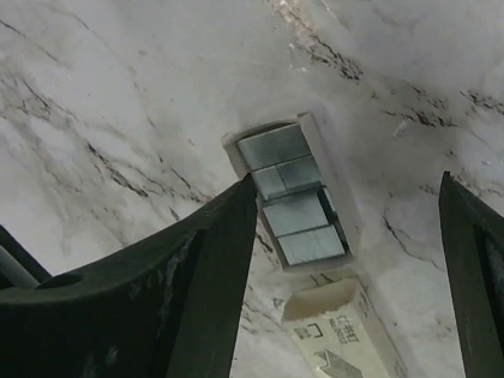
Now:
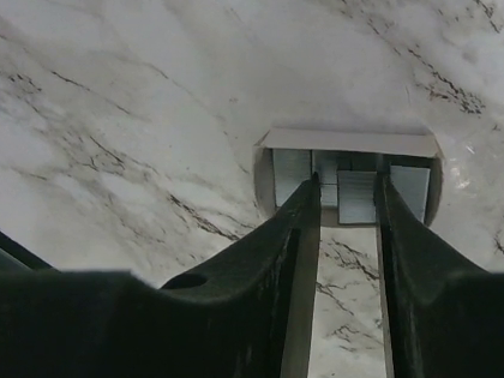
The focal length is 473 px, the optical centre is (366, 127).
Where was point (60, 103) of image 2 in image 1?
[1, 47]
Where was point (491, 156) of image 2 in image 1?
[372, 125]
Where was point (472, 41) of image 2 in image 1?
[346, 7]
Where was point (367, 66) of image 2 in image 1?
[255, 27]
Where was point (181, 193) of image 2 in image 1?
[97, 143]
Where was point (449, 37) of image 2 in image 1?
[325, 3]
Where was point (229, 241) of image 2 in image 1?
[138, 196]
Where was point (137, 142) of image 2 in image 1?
[61, 88]
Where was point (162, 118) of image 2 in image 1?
[83, 66]
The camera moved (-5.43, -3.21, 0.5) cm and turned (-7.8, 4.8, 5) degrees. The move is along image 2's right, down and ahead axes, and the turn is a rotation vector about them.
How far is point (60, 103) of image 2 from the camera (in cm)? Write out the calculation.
Match in image 1: (1, 47)
Lens distortion: too large to triangulate
Estimated depth ≈ 15.3 cm
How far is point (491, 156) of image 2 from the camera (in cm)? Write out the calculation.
Match in image 1: (372, 125)
Lens distortion: small
With the camera's turn undone = (372, 125) rotated by (7.8, -4.8, -5) degrees = (329, 61)
Parallax in x = 329 - 491 = -162 px
Pixels from centre = 329 - 366 = -37 px
Depth = (focal length × move right - pixels from centre × move ahead) / parallax = (473 × (-5.43) - (-37) × 0.5) / (-162) = (-2568.39 - (-18.5)) / (-162) = -2549.89 / (-162) = 15.7 cm
